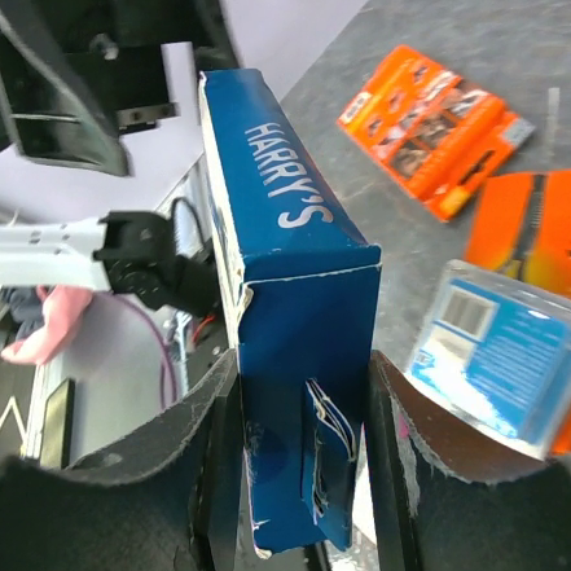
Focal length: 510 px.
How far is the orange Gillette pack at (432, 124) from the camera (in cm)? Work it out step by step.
Physical size ≈ 9.7 cm
Edges: (390, 173), (469, 83)
Size in pixels = √((469 - 390)² + (173 - 83)²) = 120 px
Distance = focal length × physical size / size in pixels = 510 × 9.7 / 120 = 41.2 cm
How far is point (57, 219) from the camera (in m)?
0.835
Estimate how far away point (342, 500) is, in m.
0.135
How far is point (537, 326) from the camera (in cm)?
27.5
